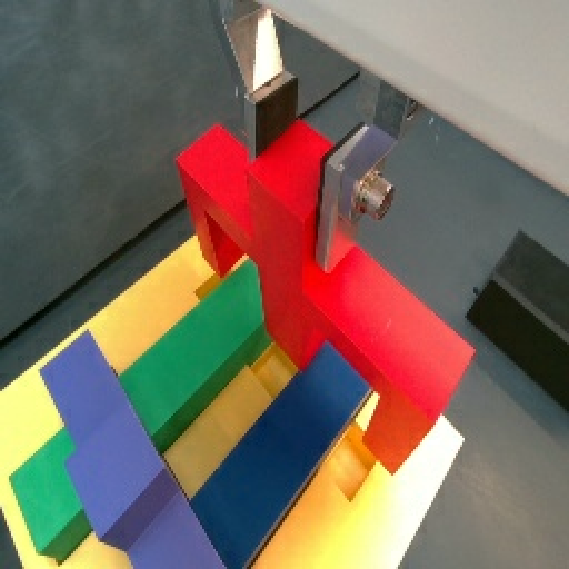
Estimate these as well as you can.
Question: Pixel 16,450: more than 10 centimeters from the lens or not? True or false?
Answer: true

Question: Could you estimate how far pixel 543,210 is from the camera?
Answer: 41.8 centimeters

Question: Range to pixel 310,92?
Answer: 46.8 centimeters

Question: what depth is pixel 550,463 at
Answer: 28.3 centimeters

